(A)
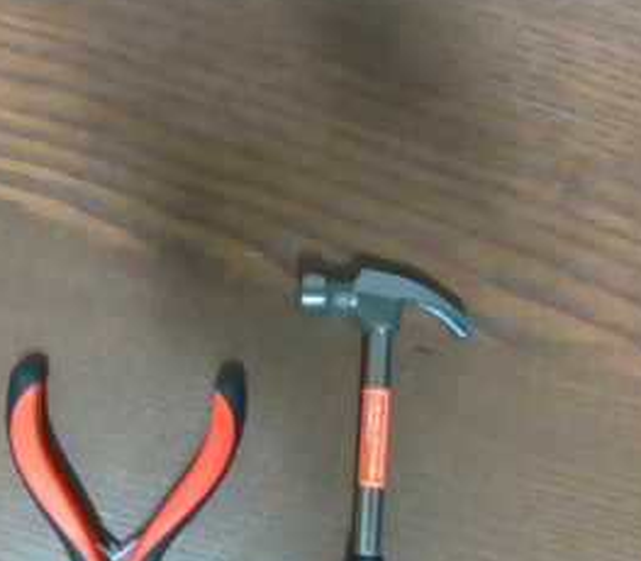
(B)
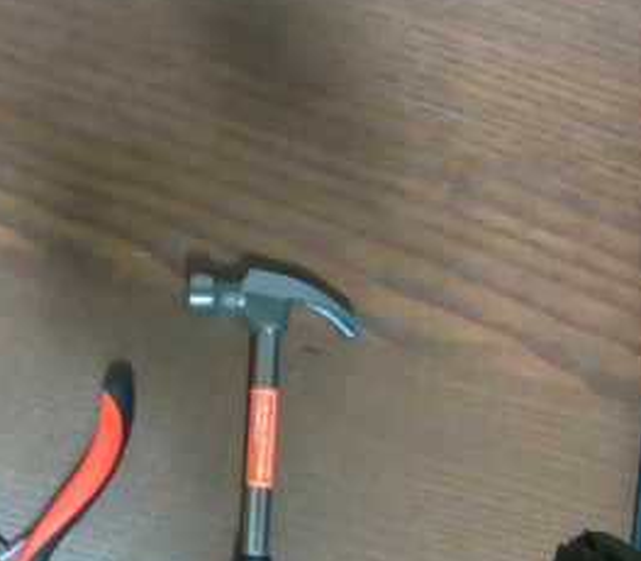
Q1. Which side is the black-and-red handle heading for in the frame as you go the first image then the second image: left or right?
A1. left

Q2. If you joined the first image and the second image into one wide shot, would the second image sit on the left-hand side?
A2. no

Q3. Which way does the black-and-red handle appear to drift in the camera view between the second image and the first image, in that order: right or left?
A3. right

